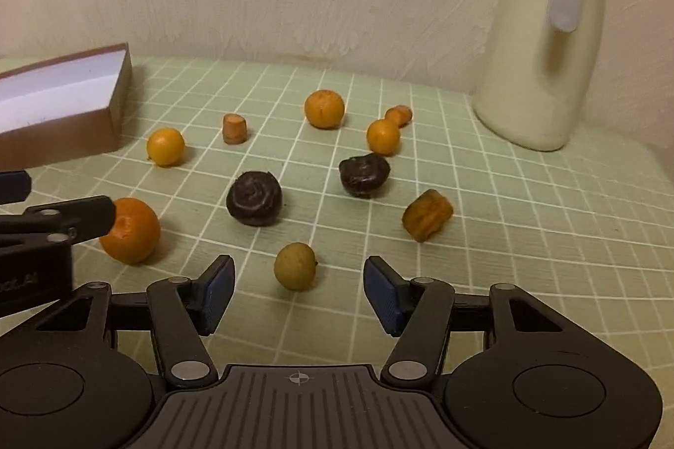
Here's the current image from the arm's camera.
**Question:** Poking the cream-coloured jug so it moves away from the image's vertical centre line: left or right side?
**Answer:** Left.

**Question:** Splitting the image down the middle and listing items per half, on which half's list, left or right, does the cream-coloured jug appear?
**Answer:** Right.

